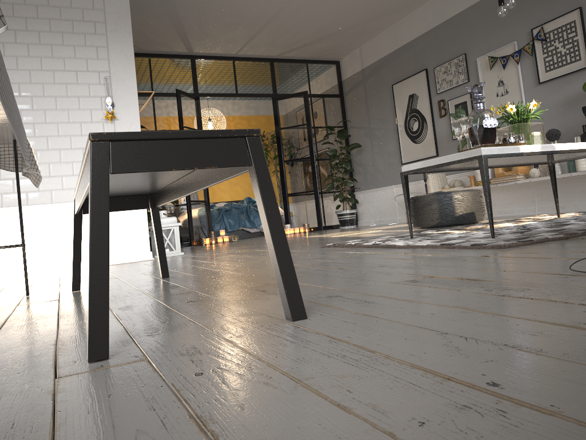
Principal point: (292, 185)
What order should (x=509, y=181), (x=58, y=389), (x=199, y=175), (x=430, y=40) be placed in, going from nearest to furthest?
1. (x=58, y=389)
2. (x=199, y=175)
3. (x=509, y=181)
4. (x=430, y=40)

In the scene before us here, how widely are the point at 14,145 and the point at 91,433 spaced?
2106 mm

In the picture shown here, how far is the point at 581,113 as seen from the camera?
5.06 meters

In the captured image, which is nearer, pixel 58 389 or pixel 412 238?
pixel 58 389

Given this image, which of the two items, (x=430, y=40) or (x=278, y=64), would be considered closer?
(x=430, y=40)

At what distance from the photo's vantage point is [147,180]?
6.40ft

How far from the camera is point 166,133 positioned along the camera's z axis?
3.71 ft

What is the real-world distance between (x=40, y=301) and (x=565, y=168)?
198 inches

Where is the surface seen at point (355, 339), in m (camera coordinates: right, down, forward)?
(0.11, 0.28, 0.92)

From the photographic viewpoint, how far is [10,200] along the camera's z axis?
170 inches

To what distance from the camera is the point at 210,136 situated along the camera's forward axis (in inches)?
46.2

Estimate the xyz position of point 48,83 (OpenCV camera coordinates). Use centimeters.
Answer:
(-219, -91, 454)

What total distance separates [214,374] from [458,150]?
18.6ft

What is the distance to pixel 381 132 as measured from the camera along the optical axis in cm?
817

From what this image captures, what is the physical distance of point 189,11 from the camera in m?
6.43

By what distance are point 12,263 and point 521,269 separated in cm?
413

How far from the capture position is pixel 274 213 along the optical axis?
1.19 metres

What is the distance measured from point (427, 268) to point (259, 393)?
50.6 inches

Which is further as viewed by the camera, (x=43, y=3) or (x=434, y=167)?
(x=43, y=3)

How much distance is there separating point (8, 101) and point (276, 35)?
642 centimetres

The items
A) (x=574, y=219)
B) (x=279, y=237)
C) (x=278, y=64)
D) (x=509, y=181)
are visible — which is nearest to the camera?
(x=279, y=237)

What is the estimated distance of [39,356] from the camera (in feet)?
3.51

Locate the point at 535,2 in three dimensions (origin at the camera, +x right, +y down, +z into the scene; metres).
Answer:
(2.61, -1.96, 5.44)
